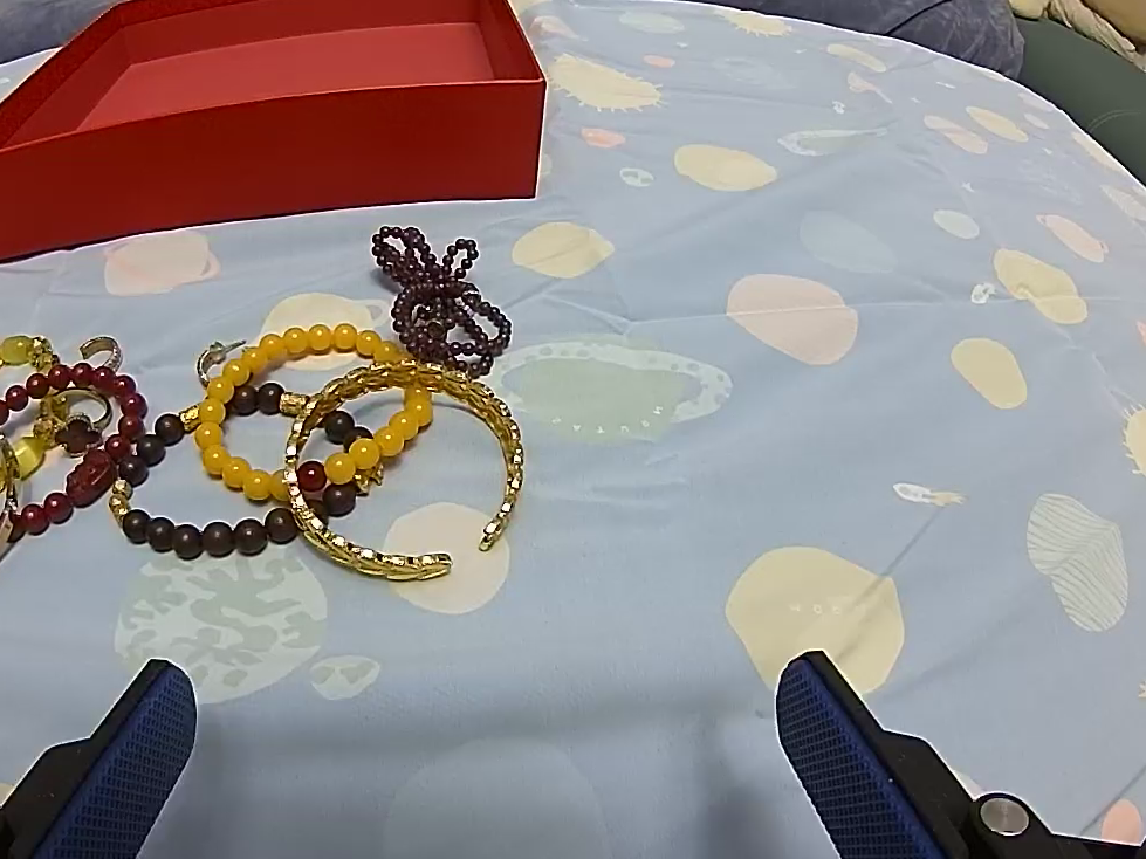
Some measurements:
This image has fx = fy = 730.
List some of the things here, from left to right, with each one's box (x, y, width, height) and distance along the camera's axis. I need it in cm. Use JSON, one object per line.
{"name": "dark brown bead bracelet", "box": [109, 413, 249, 148], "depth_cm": 16.5}
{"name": "yellow bead bracelet", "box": [180, 323, 252, 179], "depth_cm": 19.0}
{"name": "thin gold bangle", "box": [282, 360, 242, 222], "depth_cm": 18.9}

